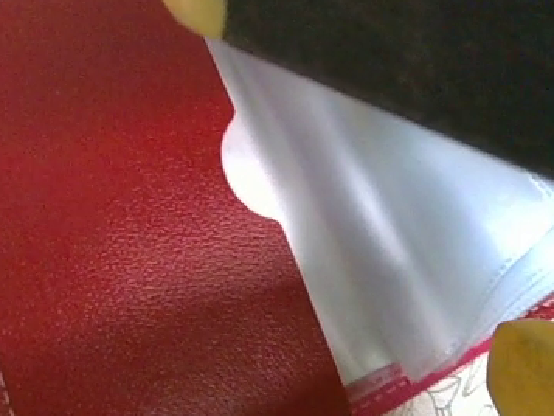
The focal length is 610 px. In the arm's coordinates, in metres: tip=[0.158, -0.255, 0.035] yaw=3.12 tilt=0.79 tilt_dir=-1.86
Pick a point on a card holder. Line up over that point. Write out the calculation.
Card holder: pixel (114, 216)
Where the gripper would land: (214, 340)
Gap right in the picture: about -0.019 m
Gap up in the picture: about 0.023 m
Picture right, in the arm's axes = (cos(yaw), sin(yaw)) = (cos(3.12), sin(3.12)) = (-1.000, 0.022)
Picture up, in the arm's axes = (-sin(yaw), cos(yaw)) = (-0.022, -1.000)
Move = gap right * picture right + gap up * picture up = -0.019 * (-1.000, 0.022) + 0.023 * (-0.022, -1.000) = (0.018, -0.023) m
Target = tip + move = (0.158, -0.255) + (0.018, -0.023) = (0.176, -0.278) m
Length of the move = sqrt(0.018^2 + (-0.023)^2) = 0.029 m
Lined up before the move (within 0.02 m)? 0.029 >= 0.02, so no
